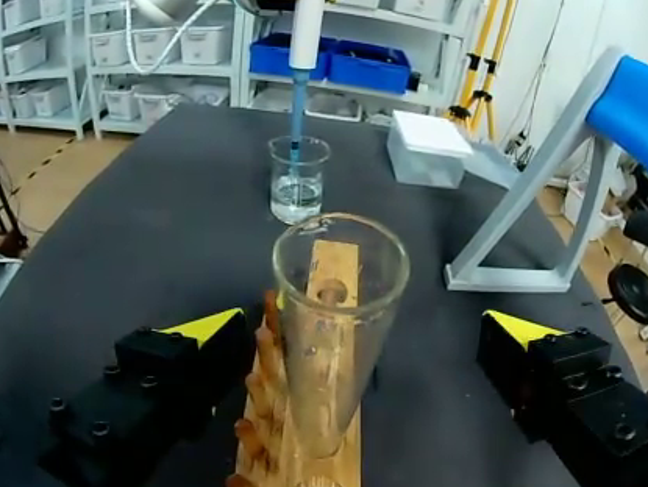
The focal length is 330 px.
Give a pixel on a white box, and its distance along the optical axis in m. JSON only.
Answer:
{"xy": [430, 147], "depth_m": 0.419}

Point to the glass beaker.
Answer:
[299,180]

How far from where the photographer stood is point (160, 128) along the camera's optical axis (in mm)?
515

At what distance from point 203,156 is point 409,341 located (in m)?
0.38

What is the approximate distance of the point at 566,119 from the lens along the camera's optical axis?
0.19 meters

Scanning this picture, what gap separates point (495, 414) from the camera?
217mm

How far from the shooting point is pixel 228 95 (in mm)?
1812

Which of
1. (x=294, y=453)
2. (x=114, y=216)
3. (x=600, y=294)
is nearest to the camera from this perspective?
(x=294, y=453)

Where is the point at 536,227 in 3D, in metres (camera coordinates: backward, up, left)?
(-0.412, 0.016, -0.310)

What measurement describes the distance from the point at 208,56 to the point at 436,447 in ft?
6.43

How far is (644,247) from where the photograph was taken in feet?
4.96

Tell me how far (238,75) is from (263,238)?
1.60m

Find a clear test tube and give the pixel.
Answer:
(336, 334)

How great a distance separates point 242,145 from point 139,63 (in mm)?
1777

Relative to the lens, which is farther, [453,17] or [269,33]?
[269,33]

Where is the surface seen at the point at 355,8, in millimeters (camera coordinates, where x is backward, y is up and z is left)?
(-1283, 1117, -120)

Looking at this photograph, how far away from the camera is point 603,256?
1.54 metres

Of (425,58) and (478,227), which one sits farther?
(425,58)

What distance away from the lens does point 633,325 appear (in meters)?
1.15

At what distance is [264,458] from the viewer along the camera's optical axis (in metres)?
0.18
